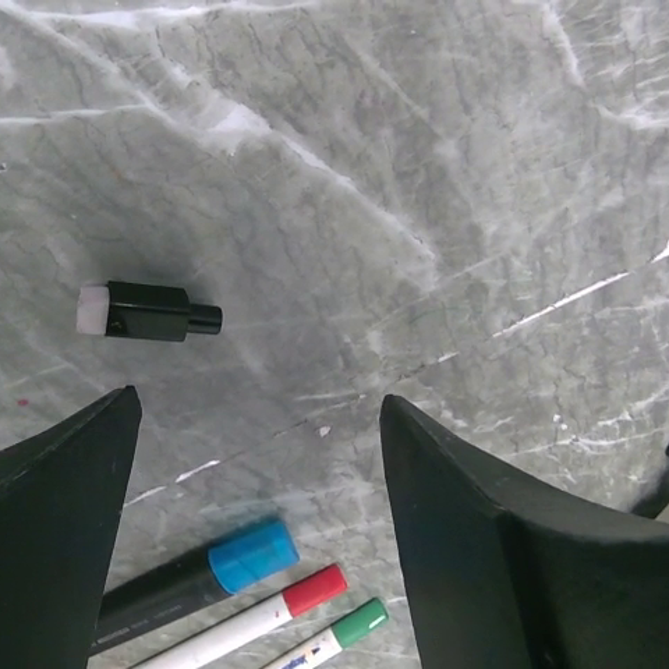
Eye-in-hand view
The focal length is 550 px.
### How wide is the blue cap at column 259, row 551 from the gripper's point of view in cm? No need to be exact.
2 centimetres.

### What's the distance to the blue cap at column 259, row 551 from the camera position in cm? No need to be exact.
22 centimetres.

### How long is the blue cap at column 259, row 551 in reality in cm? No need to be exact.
3 centimetres.

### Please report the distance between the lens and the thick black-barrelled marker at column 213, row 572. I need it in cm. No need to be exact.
22 centimetres.

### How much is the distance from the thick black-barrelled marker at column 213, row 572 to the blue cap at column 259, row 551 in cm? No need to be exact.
2 centimetres.

